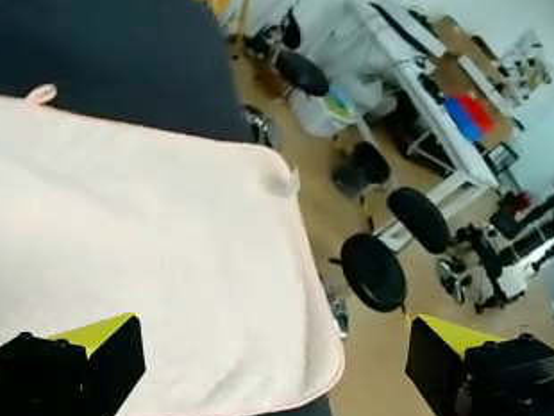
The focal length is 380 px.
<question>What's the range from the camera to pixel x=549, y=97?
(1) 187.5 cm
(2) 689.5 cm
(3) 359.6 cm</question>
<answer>(3) 359.6 cm</answer>
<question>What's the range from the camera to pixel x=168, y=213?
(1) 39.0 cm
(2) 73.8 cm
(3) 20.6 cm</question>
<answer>(1) 39.0 cm</answer>
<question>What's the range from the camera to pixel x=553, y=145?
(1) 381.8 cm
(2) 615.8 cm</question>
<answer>(1) 381.8 cm</answer>
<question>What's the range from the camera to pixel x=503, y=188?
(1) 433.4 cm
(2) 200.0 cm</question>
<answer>(1) 433.4 cm</answer>
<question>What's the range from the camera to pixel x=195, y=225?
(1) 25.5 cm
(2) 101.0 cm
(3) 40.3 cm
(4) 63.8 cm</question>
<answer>(3) 40.3 cm</answer>
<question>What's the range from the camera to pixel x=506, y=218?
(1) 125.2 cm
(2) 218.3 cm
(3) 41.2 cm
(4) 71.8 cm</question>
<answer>(2) 218.3 cm</answer>
